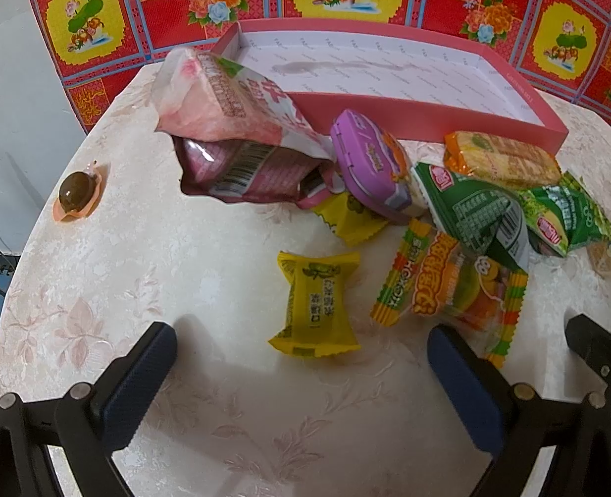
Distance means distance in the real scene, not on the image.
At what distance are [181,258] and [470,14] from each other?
362 mm

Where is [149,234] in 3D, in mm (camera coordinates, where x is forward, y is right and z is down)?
(138, -79, -7)

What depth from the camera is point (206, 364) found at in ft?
0.352

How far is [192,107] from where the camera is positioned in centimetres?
8.3

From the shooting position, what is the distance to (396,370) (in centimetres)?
10.7

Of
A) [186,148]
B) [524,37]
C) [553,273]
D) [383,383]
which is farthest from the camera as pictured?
[524,37]

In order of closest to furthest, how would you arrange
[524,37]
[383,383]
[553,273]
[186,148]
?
[186,148]
[383,383]
[553,273]
[524,37]

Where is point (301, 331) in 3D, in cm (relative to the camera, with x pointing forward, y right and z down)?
(10.2, -0.1, 2.9)

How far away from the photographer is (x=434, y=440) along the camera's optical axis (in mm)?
91

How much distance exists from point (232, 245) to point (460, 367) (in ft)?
0.350

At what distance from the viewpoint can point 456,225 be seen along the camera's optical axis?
0.118m

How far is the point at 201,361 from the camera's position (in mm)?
108

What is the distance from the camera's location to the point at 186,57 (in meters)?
0.093

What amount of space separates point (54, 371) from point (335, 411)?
5.04 inches

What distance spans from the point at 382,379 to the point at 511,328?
0.178ft

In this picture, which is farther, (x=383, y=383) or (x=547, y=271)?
(x=547, y=271)

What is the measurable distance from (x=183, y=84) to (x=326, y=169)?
0.210 feet

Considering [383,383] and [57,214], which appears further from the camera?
[57,214]

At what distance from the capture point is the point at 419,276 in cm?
10.7

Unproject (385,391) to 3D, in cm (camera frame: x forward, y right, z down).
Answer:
(10.3, 3.0, 5.4)

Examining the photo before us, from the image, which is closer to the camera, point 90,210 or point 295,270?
point 295,270

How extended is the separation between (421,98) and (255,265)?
0.190 meters

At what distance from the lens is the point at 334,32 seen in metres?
0.255
